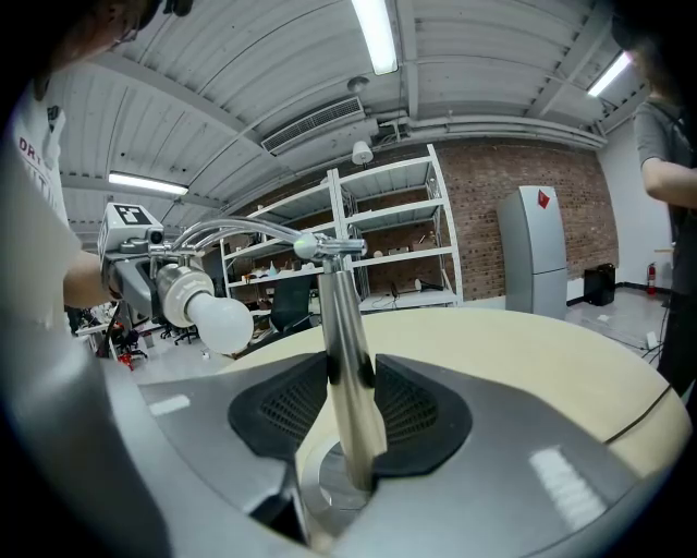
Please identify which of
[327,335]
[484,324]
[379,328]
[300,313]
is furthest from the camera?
[300,313]

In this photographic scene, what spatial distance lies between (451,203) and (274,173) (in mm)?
2664

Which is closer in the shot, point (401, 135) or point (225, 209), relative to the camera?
point (401, 135)

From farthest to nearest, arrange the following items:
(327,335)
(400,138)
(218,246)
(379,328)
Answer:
(218,246) > (400,138) > (379,328) > (327,335)

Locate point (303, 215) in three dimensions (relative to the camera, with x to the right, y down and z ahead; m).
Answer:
(-0.698, -0.855, 2.208)

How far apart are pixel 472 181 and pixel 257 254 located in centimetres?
308.7

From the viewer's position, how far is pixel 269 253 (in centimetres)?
240.7

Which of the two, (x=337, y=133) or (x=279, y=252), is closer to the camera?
(x=337, y=133)

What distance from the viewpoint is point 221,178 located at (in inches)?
82.03

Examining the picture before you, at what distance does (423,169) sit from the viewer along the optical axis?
4.472 ft

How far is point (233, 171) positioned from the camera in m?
2.037

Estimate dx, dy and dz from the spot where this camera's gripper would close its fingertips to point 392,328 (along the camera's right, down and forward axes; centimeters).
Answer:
(15.0, 13.7, 45.2)

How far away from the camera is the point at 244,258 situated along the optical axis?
2497 millimetres

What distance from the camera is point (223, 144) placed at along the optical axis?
1.442 meters

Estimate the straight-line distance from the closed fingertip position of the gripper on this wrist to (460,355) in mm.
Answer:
355

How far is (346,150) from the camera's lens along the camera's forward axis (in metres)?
1.832

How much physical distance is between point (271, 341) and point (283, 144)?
2099 mm

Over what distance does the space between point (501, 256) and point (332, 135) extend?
2435 millimetres

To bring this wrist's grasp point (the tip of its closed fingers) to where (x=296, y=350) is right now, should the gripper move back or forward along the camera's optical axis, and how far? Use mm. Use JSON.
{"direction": "forward", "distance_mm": 372}

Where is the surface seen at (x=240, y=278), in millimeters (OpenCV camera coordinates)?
(-1872, 54, 2430)

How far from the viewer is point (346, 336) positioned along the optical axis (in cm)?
9.7

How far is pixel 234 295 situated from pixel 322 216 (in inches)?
90.27

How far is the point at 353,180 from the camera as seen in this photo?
1.449 meters

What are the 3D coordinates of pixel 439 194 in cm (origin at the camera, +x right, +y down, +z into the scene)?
(77.8, -72.2, 128.2)

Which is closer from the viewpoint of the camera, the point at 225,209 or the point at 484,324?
the point at 484,324

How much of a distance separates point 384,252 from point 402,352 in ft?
5.611

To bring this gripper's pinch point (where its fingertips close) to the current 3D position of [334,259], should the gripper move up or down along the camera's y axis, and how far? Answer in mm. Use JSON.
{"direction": "up", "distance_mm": 63}
